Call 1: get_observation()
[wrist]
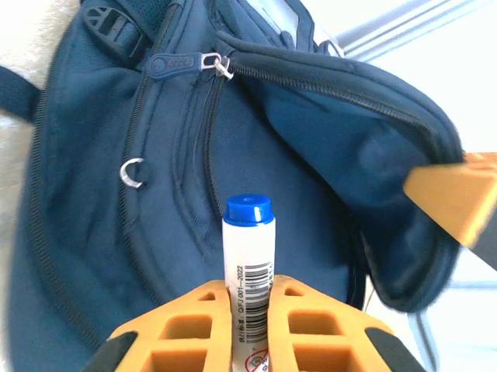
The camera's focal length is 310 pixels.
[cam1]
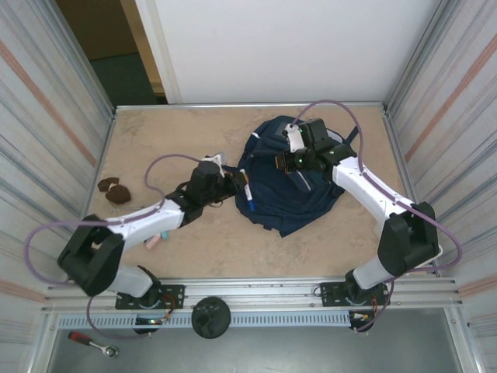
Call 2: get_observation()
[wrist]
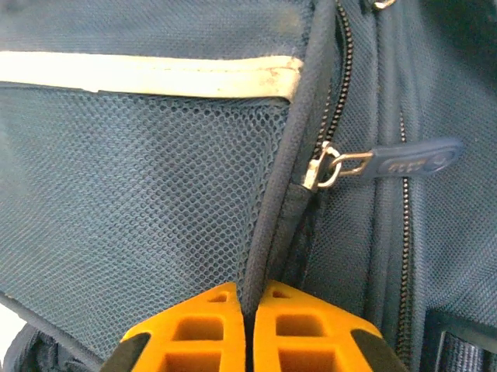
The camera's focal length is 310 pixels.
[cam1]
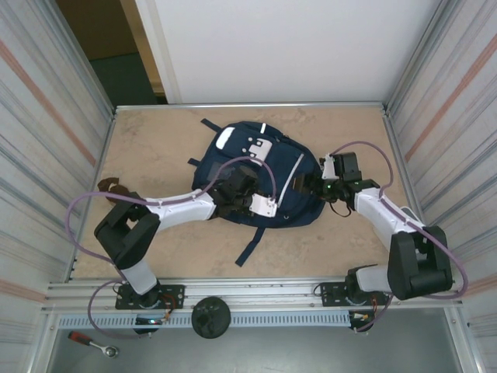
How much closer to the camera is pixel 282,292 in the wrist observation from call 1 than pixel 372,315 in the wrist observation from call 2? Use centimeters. 2.4
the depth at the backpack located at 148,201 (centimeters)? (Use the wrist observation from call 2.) 9.3
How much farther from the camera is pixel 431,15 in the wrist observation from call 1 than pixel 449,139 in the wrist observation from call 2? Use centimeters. 50.2
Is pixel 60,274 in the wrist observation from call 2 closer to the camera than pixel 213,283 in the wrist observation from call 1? No
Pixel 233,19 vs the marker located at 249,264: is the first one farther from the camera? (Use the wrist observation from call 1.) Yes
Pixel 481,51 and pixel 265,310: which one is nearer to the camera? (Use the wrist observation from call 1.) pixel 265,310
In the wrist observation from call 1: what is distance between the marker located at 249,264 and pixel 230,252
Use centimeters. 0.6
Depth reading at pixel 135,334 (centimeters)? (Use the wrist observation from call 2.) 6.3
